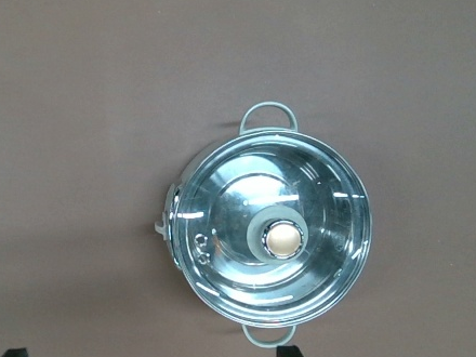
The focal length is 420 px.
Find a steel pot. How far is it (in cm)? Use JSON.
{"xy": [263, 226], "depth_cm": 46.4}
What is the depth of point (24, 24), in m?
0.608
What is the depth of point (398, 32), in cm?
61.4
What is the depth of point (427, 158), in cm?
63.1
